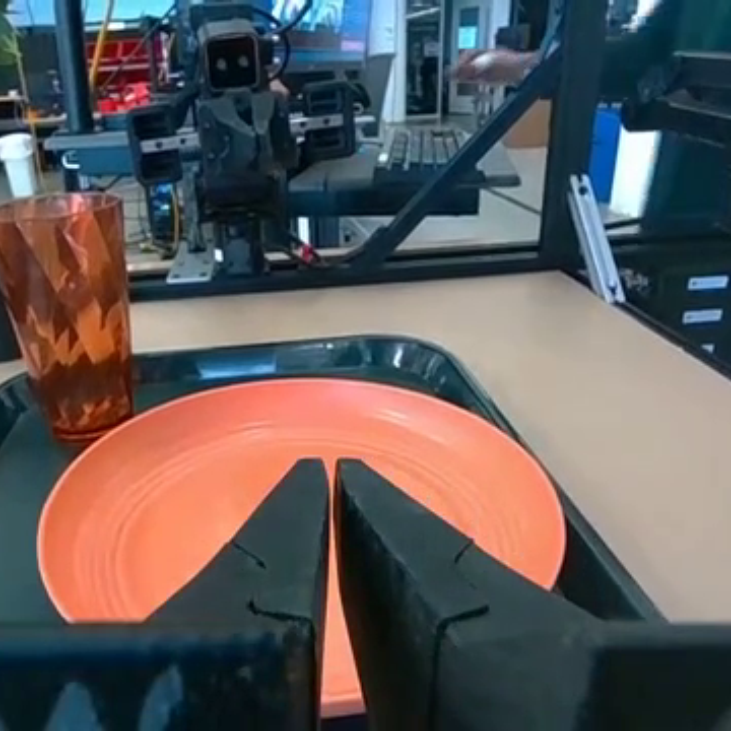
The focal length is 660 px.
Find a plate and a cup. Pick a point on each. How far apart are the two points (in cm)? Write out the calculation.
Plate: pixel (163, 488), depth: about 38.0 cm
Cup: pixel (53, 234), depth: about 40.7 cm
Gap in the image plane: about 16.9 cm
Depth gap = 40.7 - 38.0 = 2.7 cm
Total distance = sqrt(gap in the image plane^2 + depth gap^2) = sqrt(16.9^2 + 2.7^2) = 17.1 cm
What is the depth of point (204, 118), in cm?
52.8
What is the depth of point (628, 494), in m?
0.374
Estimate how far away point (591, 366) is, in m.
0.522
